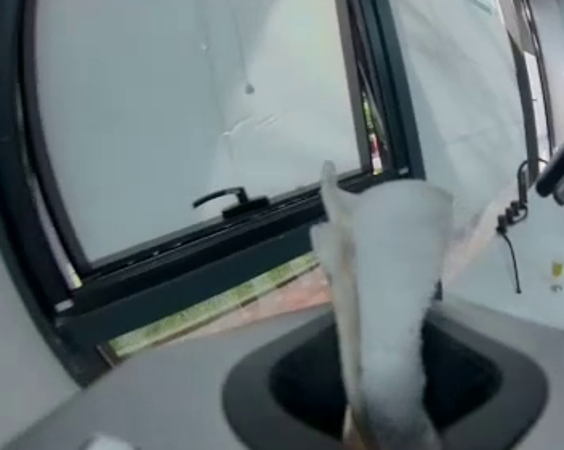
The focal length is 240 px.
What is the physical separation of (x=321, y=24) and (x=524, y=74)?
1.709 m

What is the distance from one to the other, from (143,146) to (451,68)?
105.7 centimetres

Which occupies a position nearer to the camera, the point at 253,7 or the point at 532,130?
the point at 253,7

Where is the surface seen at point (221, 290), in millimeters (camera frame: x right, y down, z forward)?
(-111, 119, 464)

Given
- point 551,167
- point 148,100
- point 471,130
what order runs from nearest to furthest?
1. point 551,167
2. point 148,100
3. point 471,130

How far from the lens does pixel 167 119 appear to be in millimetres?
478

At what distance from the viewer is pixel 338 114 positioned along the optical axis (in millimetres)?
618

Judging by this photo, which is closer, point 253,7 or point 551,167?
point 551,167

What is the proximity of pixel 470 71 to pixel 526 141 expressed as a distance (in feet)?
3.034

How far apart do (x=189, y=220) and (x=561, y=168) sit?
0.637 meters

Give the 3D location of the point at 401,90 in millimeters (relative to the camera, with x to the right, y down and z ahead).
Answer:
(297, -355, 516)

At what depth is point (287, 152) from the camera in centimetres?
59.6

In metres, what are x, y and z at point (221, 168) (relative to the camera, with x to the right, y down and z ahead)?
(-0.137, -0.121, 0.549)

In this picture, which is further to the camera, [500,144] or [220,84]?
[500,144]

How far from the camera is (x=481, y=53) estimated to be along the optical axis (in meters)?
0.723

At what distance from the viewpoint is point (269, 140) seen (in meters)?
0.571

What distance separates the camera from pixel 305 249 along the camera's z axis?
20.14 inches

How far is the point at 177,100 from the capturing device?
1.552 ft

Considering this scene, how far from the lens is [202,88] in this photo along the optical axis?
19.05 inches

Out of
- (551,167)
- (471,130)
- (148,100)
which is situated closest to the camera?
(551,167)

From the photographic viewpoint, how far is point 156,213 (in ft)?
1.704

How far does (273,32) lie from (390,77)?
1.057ft

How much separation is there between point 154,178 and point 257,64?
1.100 ft
